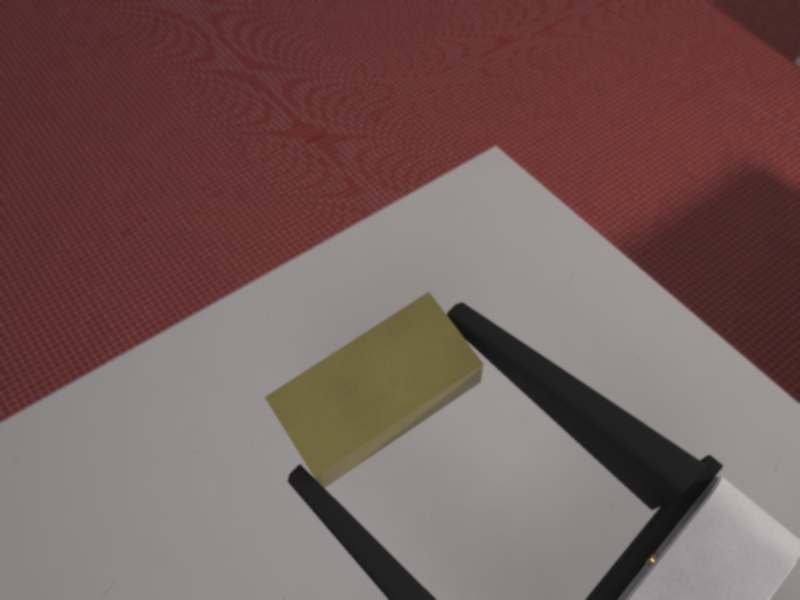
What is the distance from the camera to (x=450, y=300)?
1.600 ft

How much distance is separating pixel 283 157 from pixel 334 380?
1.558 meters

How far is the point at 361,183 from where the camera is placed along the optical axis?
68.17 inches

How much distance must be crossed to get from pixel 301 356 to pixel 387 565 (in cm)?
22.6

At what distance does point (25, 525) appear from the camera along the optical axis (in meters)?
0.402

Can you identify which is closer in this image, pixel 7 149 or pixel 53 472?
pixel 53 472

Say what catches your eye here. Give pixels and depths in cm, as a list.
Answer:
- block (375, 389): 27.4 cm

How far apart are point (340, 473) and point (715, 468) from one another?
0.129 m

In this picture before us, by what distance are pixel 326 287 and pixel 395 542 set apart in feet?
0.548

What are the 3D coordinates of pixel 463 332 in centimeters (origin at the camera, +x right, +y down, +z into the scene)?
(2.4, 1.2, 29.3)

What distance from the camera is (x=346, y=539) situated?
256 millimetres

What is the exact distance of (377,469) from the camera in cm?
42.2

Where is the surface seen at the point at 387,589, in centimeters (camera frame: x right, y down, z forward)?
(-0.4, 9.1, 24.6)

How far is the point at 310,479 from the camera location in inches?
10.53

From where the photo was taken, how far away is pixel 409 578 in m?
0.247

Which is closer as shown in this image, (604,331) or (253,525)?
(253,525)

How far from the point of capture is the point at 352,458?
273mm

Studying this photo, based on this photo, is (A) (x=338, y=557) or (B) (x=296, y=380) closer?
(B) (x=296, y=380)
